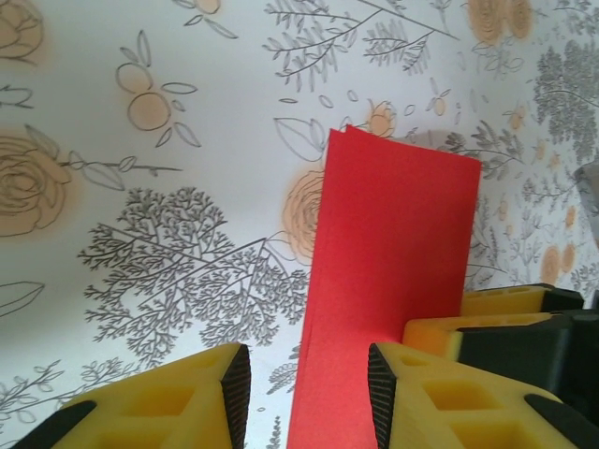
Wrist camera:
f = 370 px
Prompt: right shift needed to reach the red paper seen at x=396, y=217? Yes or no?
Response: Yes

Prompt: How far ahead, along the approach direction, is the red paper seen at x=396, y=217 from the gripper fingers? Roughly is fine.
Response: The forward offset of the red paper seen at x=396, y=217 from the gripper's fingertips along the approach axis is 9 centimeters.

